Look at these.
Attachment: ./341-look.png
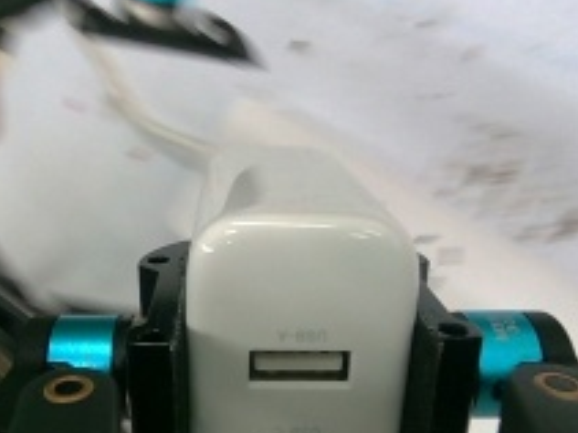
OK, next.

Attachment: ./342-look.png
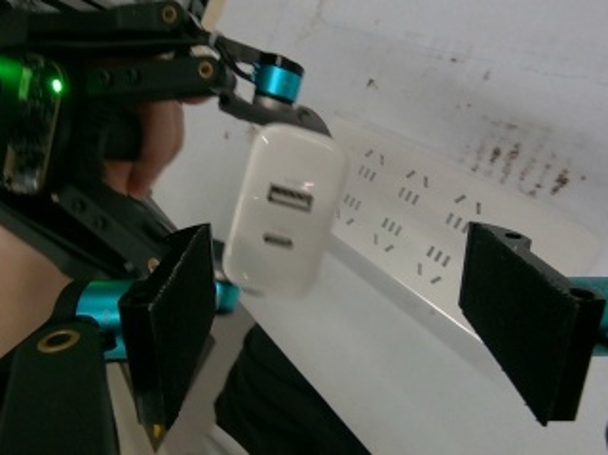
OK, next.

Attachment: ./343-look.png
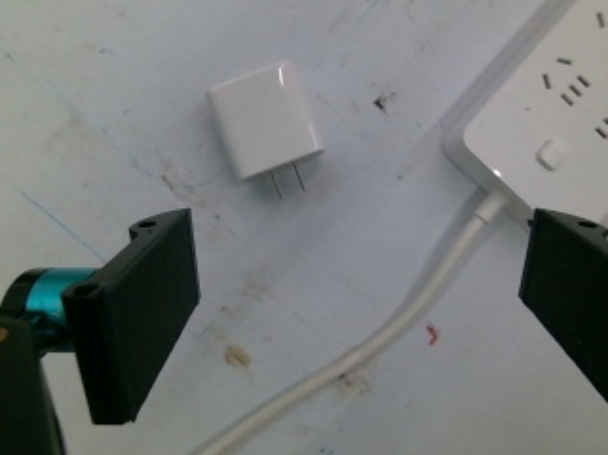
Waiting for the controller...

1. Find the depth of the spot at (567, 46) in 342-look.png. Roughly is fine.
approx. 27 cm
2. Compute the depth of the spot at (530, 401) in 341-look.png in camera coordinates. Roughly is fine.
approx. 7 cm
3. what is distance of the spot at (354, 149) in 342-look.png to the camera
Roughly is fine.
approx. 33 cm
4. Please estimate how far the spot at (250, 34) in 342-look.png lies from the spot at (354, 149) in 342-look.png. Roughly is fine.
approx. 26 cm
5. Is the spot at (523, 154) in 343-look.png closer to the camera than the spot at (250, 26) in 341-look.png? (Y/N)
Y
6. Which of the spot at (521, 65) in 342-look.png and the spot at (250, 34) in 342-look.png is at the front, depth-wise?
the spot at (521, 65) in 342-look.png
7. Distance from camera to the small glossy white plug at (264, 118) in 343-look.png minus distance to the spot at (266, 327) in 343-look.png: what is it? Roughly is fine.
approx. -3 cm
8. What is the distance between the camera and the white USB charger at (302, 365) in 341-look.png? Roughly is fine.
approx. 8 cm
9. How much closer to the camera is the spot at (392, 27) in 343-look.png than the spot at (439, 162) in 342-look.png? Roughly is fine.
9 cm
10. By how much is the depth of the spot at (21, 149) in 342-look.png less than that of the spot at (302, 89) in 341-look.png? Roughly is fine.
20 cm
